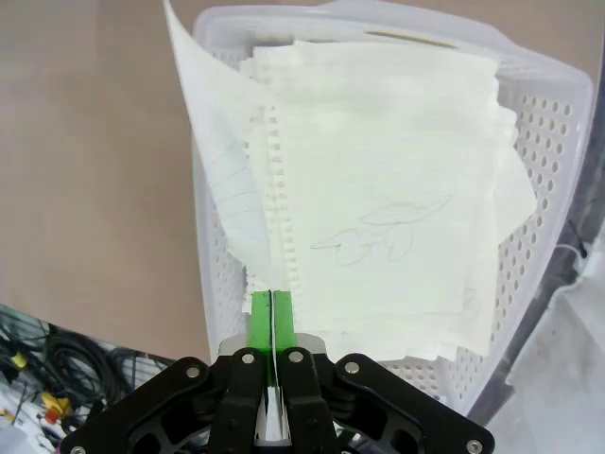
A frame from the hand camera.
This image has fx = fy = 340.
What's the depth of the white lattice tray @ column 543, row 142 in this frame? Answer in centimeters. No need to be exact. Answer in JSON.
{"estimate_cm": 18}
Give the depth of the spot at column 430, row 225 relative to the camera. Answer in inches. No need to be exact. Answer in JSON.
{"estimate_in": 9}
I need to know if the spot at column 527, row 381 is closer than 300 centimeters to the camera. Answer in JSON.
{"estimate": true}
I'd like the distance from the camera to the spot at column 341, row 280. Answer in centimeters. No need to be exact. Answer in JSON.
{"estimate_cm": 26}
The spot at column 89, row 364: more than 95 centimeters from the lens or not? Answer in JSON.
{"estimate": false}
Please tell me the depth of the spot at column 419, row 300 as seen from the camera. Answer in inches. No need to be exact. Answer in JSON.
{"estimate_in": 10}
